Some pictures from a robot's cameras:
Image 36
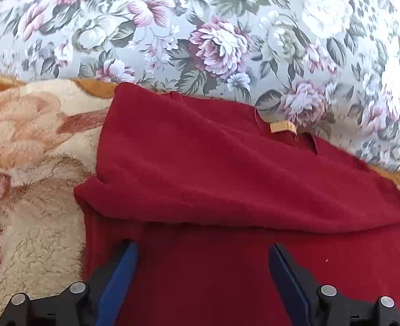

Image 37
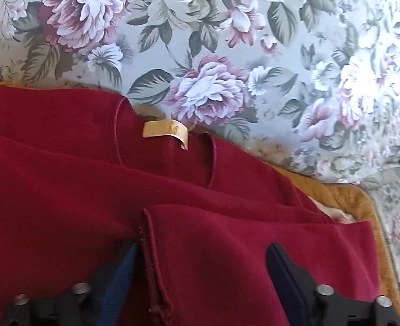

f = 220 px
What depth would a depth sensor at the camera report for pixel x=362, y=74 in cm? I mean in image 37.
26.6
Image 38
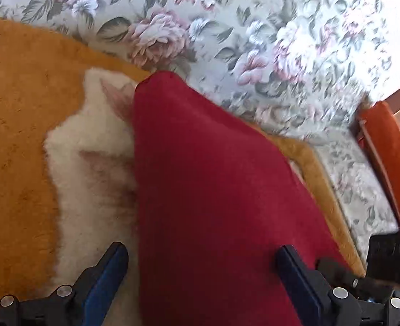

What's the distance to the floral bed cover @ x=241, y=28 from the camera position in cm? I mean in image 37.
18.9
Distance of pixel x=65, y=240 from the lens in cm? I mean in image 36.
10.2
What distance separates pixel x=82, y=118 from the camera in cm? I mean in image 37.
15.1
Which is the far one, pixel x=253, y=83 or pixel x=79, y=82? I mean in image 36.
pixel x=253, y=83
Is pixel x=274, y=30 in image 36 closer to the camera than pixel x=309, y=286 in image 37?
No
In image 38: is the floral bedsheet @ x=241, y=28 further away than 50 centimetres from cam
No
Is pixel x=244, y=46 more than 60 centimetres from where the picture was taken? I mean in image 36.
No
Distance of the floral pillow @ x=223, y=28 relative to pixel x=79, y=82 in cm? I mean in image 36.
20.3
